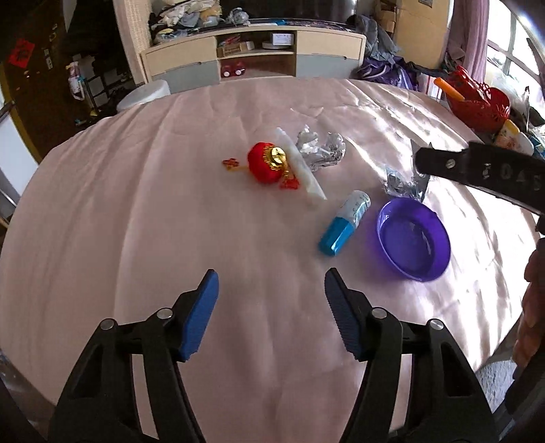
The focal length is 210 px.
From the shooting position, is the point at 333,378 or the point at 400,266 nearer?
the point at 333,378

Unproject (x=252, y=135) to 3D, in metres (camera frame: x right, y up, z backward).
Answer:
(-0.023, 0.097, -0.230)

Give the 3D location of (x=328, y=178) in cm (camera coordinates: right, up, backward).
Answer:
(5.2, 3.8, -18.9)

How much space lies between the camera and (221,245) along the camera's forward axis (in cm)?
15.1

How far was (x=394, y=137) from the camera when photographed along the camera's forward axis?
236mm

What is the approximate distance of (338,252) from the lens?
0.147 m

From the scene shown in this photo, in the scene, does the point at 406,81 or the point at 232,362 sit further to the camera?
the point at 406,81

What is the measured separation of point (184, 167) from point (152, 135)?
108mm

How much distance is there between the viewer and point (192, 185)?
18.6 cm

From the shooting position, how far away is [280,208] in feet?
0.558

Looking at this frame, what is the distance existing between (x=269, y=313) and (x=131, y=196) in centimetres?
17.5

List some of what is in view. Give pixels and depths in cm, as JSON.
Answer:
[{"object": "empty purple bowl", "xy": [414, 235], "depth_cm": 15.2}, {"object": "crumpled foil ball", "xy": [322, 148], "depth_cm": 17.6}, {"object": "pink tablecloth", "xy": [136, 211], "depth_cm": 16.8}, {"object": "flat foil packet", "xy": [399, 186], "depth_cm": 16.4}, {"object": "white strip", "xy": [301, 167], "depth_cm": 17.3}]

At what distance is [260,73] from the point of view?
121.5 cm

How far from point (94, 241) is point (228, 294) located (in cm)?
15.0

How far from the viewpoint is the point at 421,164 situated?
0.437ft

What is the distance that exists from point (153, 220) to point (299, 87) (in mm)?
324

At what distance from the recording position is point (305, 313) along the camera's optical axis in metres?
0.123

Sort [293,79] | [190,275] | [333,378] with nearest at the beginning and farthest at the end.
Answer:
1. [333,378]
2. [190,275]
3. [293,79]
